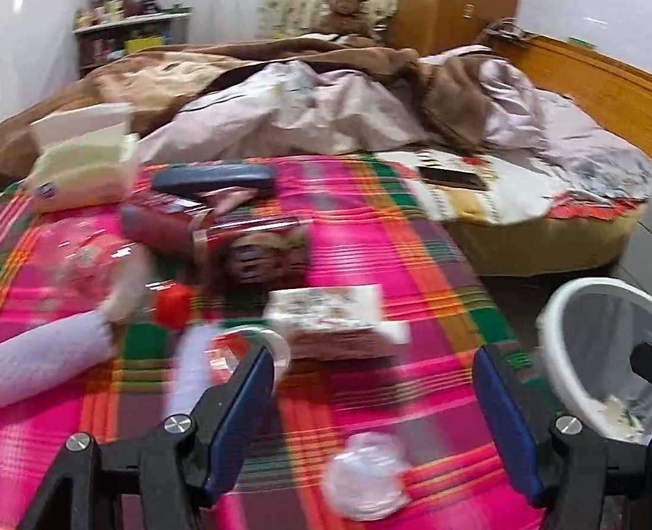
Say the depth of the printed snack box located at (332, 322). Measure in cm.
21.4 cm.
Along the viewing direction, how far away is the yoghurt cup located at (223, 351) (cm)?
19.7 cm.
How far back from the lens is the dark case located at (216, 178) (cm)?
37.5 cm.
In this image, which is closer: the red cap located at (174, 307) or the tissue pack located at (78, 172)?
The red cap.
distance from camera to the cartoon tin located at (263, 256) (cm)?
26.7 cm.
Let me check the distance from the dark case located at (216, 178) to the red cap located at (174, 307). Measure in cm.
19.4 cm.
Estimate depth: the pink plaid table located at (388, 238). Measure in cm.
35.9 cm.
